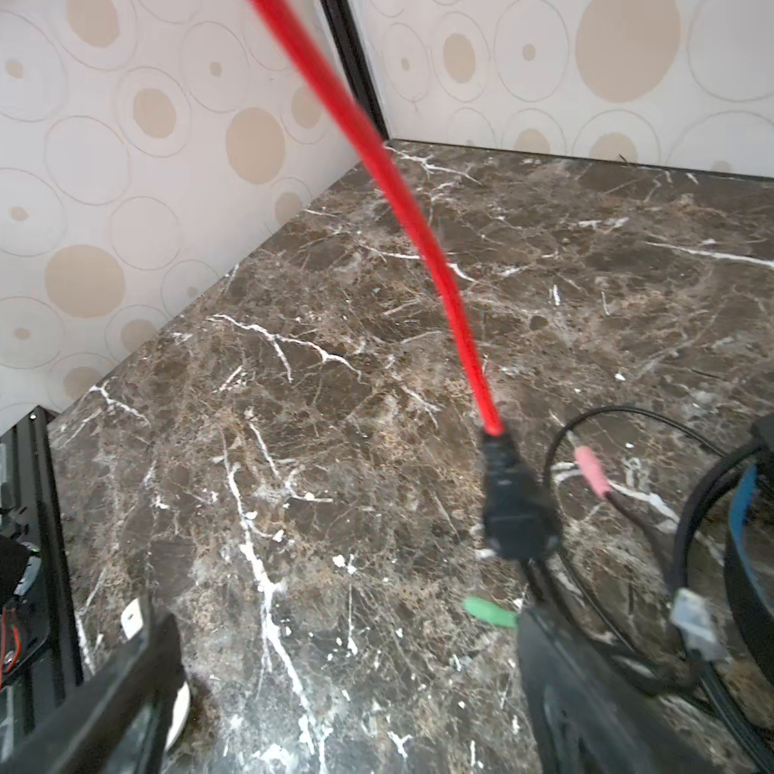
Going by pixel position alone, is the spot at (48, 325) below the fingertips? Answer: No
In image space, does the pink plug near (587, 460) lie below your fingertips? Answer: No
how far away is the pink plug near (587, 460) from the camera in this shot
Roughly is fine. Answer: 12 inches
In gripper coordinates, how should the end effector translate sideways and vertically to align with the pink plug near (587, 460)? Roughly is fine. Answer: Right by 7 inches, down by 4 inches
